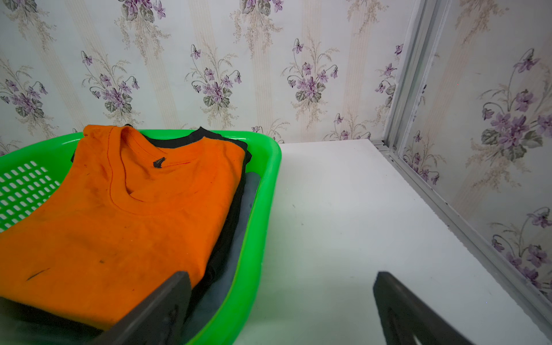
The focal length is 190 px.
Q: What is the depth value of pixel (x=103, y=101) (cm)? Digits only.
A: 45.4
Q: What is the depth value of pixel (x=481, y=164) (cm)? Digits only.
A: 31.0
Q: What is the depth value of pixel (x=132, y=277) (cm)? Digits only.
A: 15.7
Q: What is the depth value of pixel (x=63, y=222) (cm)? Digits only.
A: 20.9
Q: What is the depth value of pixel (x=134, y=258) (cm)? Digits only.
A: 17.4
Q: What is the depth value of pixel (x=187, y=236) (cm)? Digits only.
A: 19.1
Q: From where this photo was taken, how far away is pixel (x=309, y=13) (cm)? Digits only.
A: 38.7
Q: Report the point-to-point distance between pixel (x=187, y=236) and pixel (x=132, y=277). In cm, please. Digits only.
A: 4.9
